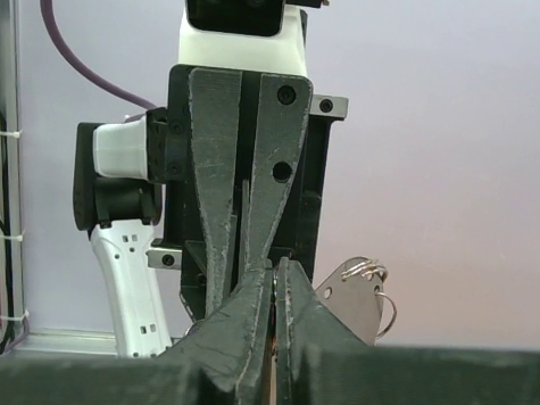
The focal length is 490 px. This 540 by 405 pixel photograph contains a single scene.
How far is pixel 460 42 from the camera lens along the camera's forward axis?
28.68 inches

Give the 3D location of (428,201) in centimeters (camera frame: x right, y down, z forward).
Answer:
(26.1, -0.1, 80.3)

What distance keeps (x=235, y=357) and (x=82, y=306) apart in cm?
78.8

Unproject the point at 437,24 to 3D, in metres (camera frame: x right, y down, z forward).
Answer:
(0.246, -0.261, 0.717)

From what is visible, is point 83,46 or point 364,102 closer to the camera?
point 83,46

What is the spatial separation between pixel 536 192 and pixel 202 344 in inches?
34.09

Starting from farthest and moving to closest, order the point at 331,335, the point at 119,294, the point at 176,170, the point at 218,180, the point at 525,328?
the point at 525,328 → the point at 119,294 → the point at 176,170 → the point at 218,180 → the point at 331,335

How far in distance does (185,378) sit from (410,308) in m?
0.883

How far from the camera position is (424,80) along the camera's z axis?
29.18 inches

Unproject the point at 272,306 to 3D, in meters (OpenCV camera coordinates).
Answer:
(0.001, 0.023, 0.107)

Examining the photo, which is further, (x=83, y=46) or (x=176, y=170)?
(x=83, y=46)

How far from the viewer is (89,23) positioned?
0.672 metres

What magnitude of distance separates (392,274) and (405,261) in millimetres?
32

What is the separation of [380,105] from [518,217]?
0.322m

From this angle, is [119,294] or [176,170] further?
[119,294]

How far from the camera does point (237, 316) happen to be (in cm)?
9.9

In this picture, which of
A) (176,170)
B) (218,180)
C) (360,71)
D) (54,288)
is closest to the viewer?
(218,180)

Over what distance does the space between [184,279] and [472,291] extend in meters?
0.770

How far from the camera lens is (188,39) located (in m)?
0.219

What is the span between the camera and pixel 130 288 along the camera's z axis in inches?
20.49

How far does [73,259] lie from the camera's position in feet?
2.510

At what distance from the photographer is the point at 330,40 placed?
711 mm

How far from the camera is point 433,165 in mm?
785
